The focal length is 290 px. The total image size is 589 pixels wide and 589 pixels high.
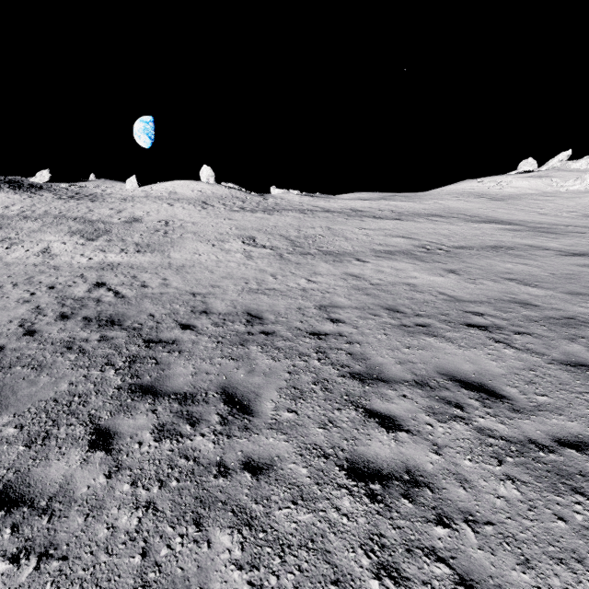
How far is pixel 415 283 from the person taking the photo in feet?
38.1

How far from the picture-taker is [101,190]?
53.6 metres

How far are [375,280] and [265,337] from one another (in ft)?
21.6

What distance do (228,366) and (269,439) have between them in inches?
88.1

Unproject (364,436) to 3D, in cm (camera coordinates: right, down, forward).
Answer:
(98, 198, 411)

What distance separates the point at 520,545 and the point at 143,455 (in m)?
4.28

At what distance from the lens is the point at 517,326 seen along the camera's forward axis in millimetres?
7582

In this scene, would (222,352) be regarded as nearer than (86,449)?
No

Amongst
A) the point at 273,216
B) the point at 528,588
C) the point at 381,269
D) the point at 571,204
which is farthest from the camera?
the point at 571,204

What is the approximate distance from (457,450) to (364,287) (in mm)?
7927

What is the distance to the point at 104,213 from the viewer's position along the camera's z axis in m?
31.1

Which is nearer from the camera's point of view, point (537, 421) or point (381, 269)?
point (537, 421)

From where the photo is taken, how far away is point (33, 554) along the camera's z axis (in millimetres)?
2785

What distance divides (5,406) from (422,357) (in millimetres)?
7645

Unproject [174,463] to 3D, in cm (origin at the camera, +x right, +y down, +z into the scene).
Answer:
(-153, 215, 376)

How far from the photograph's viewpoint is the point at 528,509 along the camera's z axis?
3078 mm

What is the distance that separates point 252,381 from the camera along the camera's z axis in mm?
5496

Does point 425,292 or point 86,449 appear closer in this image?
point 86,449

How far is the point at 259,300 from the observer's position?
1025cm

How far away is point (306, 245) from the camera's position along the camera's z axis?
1912 cm

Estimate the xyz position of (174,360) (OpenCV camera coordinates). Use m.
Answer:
(-2.59, 1.42, 6.34)

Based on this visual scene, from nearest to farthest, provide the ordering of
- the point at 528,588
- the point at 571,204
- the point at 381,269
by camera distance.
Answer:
the point at 528,588 < the point at 381,269 < the point at 571,204

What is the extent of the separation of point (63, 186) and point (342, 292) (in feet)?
204
